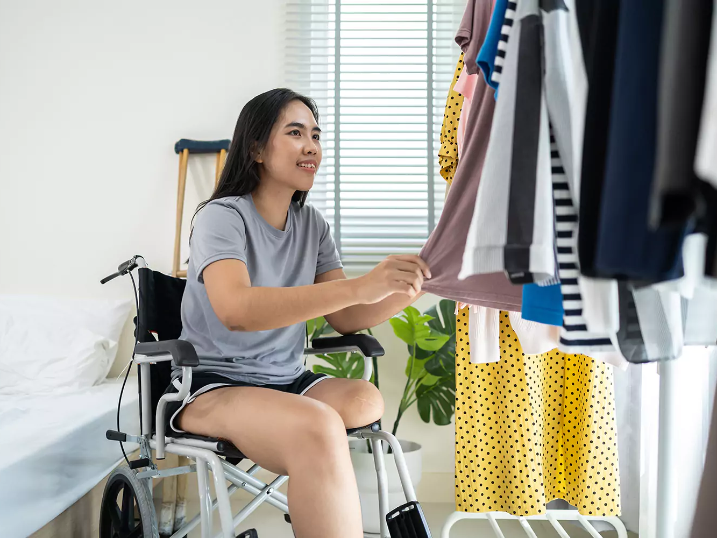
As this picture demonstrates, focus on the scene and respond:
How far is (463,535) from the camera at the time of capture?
198 cm

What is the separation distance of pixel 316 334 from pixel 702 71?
1.75 meters

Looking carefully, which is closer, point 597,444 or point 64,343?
point 597,444

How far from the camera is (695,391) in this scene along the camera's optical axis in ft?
4.17

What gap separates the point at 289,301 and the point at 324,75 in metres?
1.52

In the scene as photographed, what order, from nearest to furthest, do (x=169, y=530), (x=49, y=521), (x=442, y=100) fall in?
(x=49, y=521)
(x=169, y=530)
(x=442, y=100)

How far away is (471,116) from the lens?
0.99m

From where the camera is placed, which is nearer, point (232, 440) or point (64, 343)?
point (232, 440)

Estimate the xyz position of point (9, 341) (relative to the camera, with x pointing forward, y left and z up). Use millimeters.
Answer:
(2081, 1215, -252)

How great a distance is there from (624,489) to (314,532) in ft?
3.98

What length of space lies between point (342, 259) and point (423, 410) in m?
0.68

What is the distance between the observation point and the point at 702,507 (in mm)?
357

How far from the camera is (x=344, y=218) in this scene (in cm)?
239

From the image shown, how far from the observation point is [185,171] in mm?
2267

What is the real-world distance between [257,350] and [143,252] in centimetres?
120

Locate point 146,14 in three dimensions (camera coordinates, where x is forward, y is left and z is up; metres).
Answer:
(2.39, 0.85, 1.02)

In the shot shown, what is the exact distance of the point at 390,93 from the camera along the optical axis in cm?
237

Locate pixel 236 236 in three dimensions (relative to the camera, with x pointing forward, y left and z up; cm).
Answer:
(128, 26, 7)

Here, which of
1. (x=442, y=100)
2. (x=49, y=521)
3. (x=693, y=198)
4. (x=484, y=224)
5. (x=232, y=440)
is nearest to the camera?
(x=693, y=198)

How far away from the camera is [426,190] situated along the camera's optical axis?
2362mm

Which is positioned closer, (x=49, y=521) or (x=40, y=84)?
(x=49, y=521)

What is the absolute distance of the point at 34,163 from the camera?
2415 millimetres

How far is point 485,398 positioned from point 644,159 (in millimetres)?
1094
